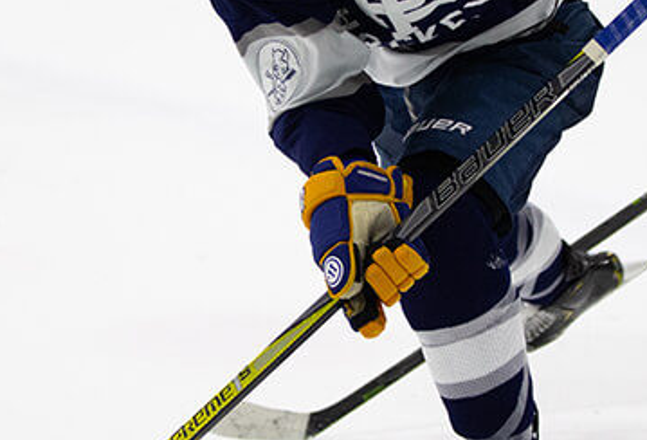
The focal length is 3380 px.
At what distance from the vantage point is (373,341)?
551cm

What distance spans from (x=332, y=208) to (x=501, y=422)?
0.37 m

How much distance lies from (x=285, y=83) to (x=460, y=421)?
0.44m

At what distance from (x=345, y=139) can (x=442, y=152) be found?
4.9 inches

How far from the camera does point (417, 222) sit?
3694 millimetres

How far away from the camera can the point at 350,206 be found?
361cm

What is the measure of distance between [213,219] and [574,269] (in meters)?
2.01

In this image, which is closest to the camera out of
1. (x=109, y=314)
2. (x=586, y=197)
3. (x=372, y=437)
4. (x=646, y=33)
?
(x=372, y=437)

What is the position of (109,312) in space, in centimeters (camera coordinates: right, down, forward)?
(-37, 16, 579)

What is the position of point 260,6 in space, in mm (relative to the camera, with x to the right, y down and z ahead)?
(-73, -248, 3926)

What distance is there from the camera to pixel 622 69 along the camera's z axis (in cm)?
928

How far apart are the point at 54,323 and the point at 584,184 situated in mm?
1865

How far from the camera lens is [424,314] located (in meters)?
3.70

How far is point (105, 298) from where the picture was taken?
19.5 ft

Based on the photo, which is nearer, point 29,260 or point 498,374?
point 498,374

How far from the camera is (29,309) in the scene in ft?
19.1

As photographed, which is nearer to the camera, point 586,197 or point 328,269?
point 328,269

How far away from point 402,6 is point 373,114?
0.74ft

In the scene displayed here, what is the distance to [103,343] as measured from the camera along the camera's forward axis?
5484mm

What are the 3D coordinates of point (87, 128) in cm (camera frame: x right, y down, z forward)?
(-58, -22, 833)

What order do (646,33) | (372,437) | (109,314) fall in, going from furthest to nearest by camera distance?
1. (646,33)
2. (109,314)
3. (372,437)

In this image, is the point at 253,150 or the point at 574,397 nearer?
the point at 574,397

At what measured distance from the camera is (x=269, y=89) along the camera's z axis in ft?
12.9
